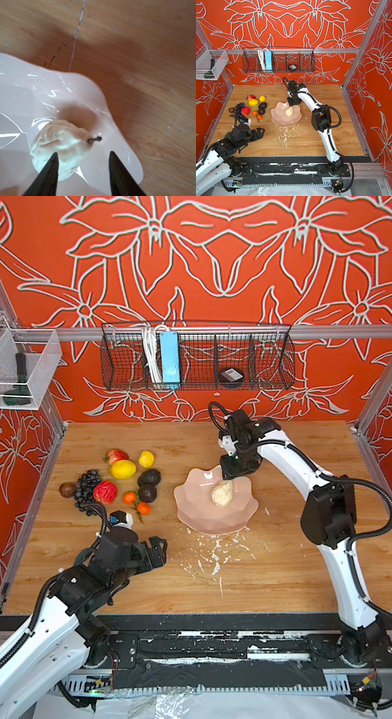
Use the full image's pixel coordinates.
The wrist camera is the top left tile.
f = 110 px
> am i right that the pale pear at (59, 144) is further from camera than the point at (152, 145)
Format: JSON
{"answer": false}
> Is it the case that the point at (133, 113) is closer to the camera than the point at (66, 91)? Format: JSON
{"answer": false}
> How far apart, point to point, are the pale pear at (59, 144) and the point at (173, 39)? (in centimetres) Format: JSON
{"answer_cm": 18.7}
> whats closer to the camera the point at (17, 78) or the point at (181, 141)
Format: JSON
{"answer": "point at (17, 78)"}
